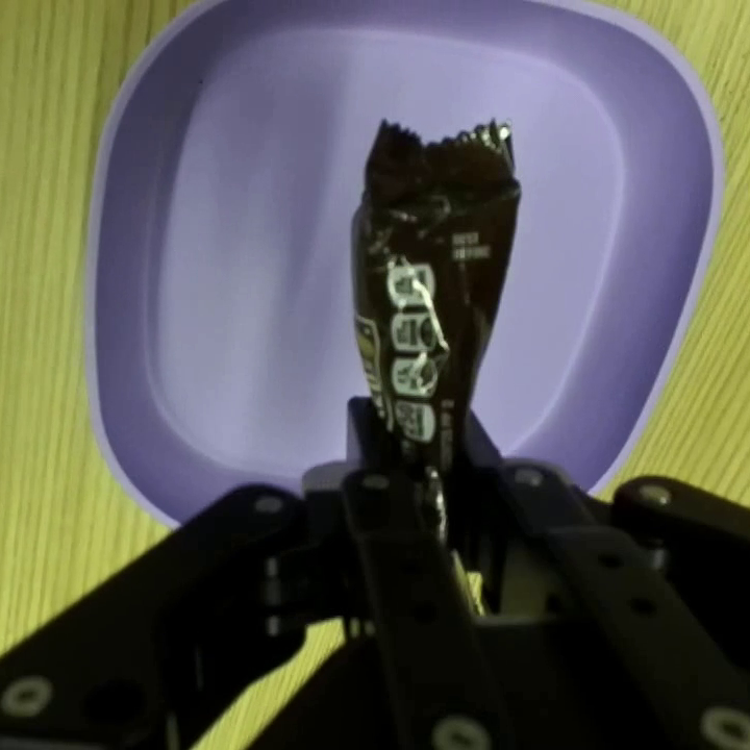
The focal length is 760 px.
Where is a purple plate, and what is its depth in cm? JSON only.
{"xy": [261, 90], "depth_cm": 22.6}
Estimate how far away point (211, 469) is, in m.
0.278
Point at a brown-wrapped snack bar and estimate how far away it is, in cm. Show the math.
Location: (433, 222)
Endpoints: (391, 431), (453, 137)
Span in the image = √((453 − 391)² + (431 − 137)²) = 300 px
Actual span ≈ 5.3 cm
Distance = focal length × actual span ÷ span in the image = 760 × 5.3 ÷ 300 = 13.4 cm
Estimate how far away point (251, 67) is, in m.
0.223
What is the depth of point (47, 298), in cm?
24.9
